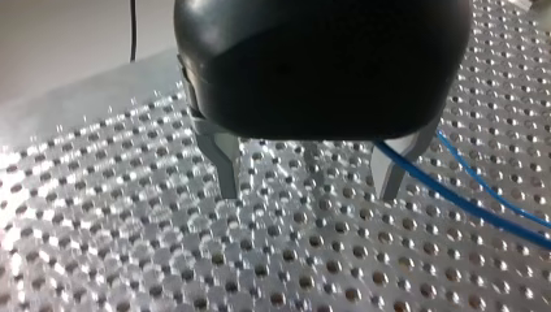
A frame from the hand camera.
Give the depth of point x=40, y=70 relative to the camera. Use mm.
363 mm.
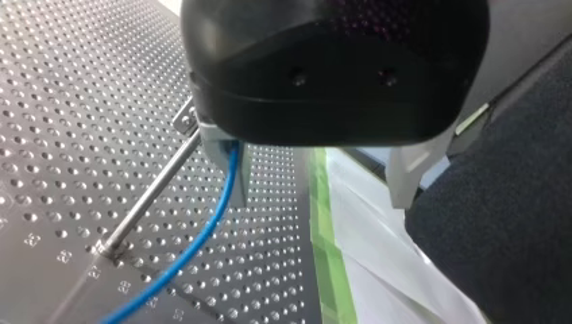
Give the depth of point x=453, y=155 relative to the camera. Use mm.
1328 mm.
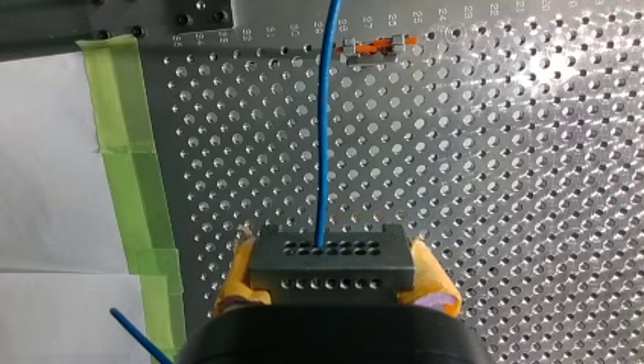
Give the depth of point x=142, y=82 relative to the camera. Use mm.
397 mm.
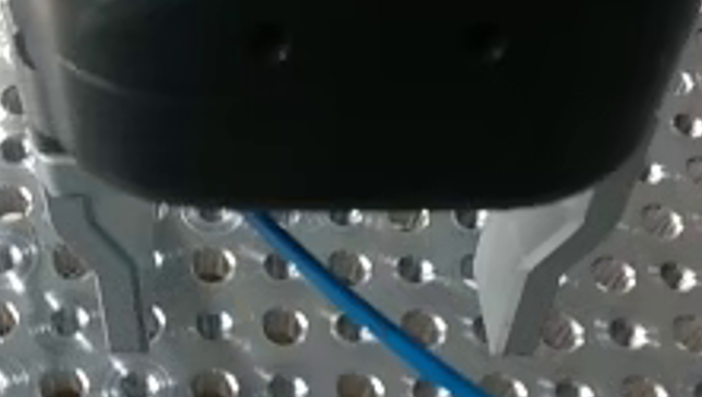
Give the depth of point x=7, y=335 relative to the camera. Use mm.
180 mm.
